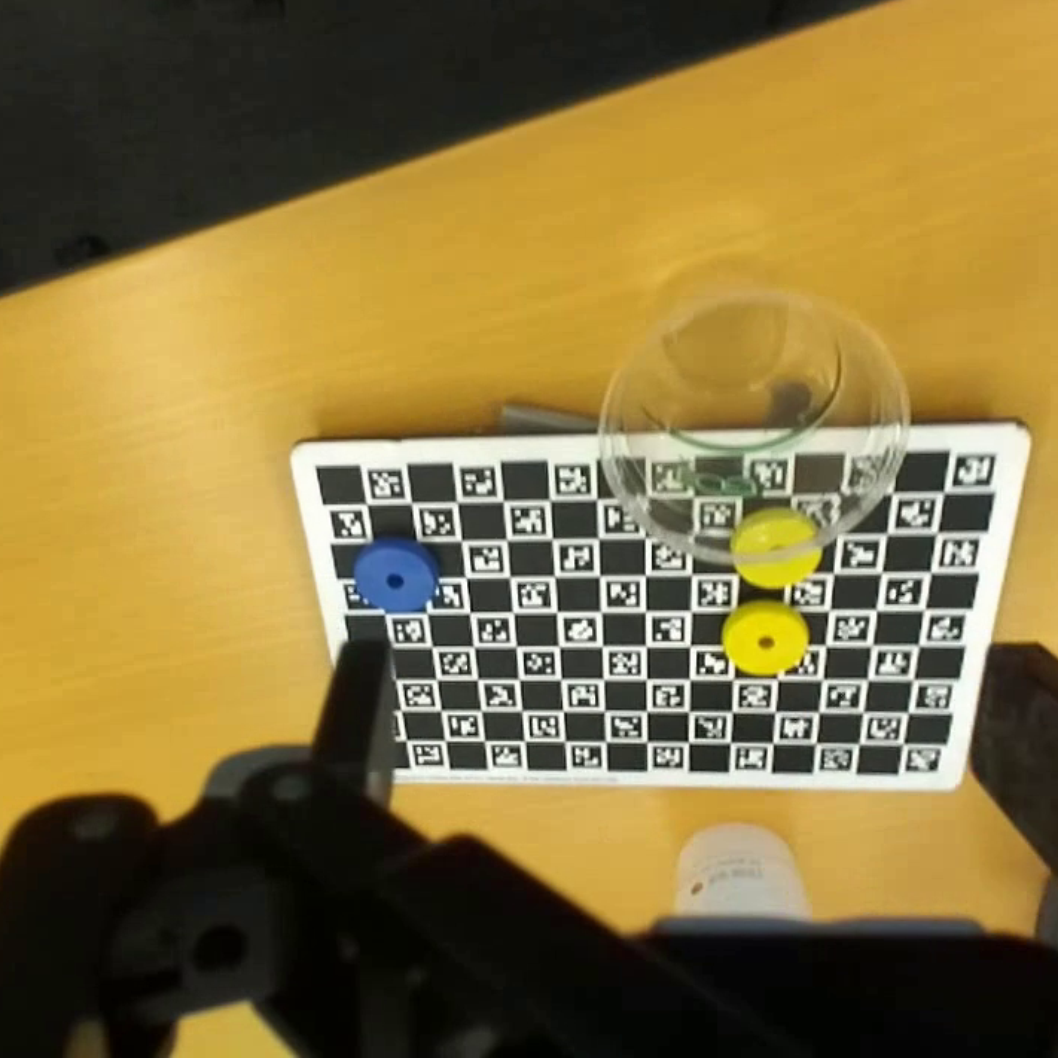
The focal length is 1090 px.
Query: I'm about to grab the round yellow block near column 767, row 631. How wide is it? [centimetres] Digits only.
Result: 3.7
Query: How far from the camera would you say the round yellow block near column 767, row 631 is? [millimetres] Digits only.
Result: 477
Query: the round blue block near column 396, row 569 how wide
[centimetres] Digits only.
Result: 3.8
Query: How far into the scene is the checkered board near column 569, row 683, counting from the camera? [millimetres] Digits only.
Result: 518
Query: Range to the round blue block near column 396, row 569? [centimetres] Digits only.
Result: 48.5
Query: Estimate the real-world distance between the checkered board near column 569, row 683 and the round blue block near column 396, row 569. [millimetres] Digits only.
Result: 103
